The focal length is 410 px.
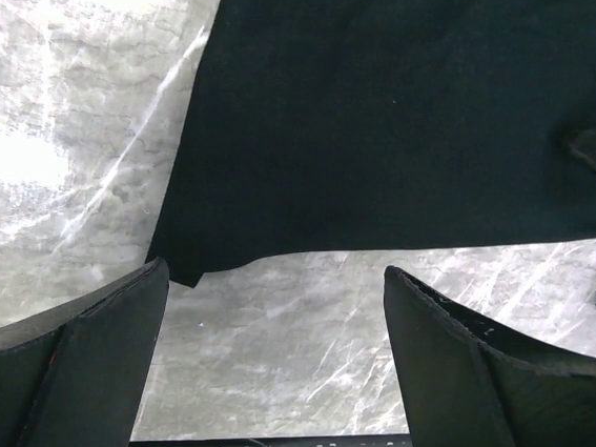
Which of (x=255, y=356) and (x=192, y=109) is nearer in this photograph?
(x=192, y=109)

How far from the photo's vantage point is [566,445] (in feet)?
0.183

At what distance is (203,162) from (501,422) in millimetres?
161

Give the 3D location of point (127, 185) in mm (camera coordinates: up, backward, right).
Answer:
(17, -186, -78)

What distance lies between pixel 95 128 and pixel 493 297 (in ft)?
0.923

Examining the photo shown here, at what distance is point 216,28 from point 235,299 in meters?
0.136

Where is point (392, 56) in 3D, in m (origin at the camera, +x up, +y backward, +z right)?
(0.085, -0.210, 0.048)

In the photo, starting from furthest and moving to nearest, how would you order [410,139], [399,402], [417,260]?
[399,402], [417,260], [410,139]

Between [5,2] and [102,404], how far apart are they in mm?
149

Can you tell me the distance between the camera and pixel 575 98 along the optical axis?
26.3 centimetres

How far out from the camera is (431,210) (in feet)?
0.831

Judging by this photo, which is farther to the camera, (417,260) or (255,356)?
(417,260)

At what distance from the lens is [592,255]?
330mm

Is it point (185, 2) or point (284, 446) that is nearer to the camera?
point (185, 2)

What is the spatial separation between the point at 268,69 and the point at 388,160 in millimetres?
84

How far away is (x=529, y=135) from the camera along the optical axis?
0.261 m

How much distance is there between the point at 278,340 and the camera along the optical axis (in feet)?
0.808

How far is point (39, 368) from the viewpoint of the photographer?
7.4 centimetres

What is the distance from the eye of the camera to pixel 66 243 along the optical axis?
0.607ft

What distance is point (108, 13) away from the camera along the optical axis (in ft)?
0.530

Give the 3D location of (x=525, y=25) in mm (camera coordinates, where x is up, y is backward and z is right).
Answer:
(112, -232, 128)

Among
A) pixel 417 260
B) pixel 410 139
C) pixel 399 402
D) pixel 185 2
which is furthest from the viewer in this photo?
pixel 399 402

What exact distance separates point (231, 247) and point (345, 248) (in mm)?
68
